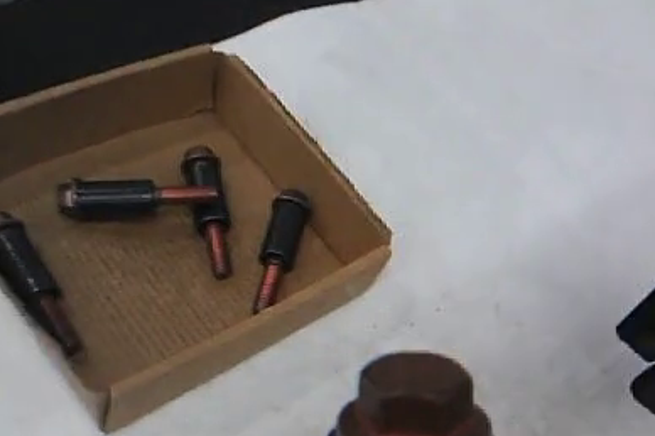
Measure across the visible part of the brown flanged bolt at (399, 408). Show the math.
Real span ~ 1.8 cm
Opposite edges: (345, 408), (478, 408)
Span in the image = 478 - 345 = 133 px
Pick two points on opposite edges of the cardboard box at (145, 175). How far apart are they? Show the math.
Real span ~ 16.0 cm
Opposite edges: (89, 78), (250, 355)
Span in the image = sqrt((250 - 89)**2 + (355 - 78)**2) = 320 px
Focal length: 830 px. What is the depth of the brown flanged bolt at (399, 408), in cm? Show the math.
Depth = focal length * real span / span in the image = 830 * 1.8 / 133 = 11.2 cm
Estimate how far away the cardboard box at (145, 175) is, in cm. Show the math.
Depth = focal length * real span / span in the image = 830 * 16.0 / 320 = 41.5 cm
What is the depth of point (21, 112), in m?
0.393
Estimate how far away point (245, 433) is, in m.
0.374
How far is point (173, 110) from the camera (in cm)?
46.0
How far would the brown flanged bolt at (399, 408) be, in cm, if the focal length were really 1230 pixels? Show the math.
Depth = focal length * real span / span in the image = 1230 * 1.8 / 133 = 16.6 cm
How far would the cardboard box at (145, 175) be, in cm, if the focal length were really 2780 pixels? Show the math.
Depth = focal length * real span / span in the image = 2780 * 16.0 / 320 = 139.0 cm
